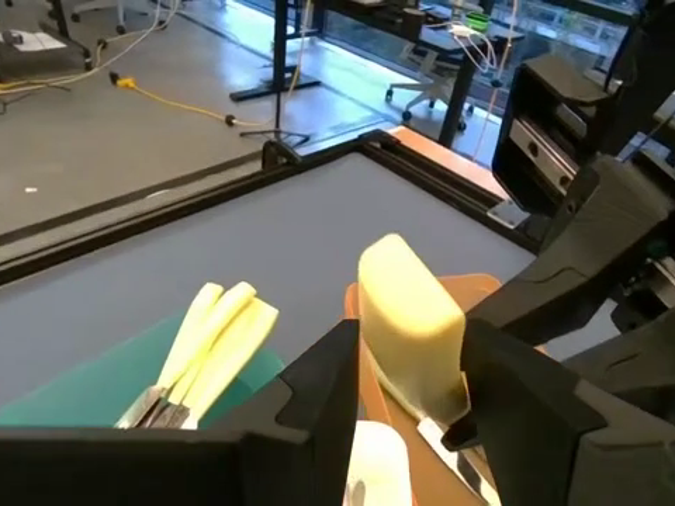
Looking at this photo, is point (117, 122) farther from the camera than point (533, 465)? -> yes
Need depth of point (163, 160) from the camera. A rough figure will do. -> 2.4 m
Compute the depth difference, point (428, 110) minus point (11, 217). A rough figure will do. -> 1.4 m
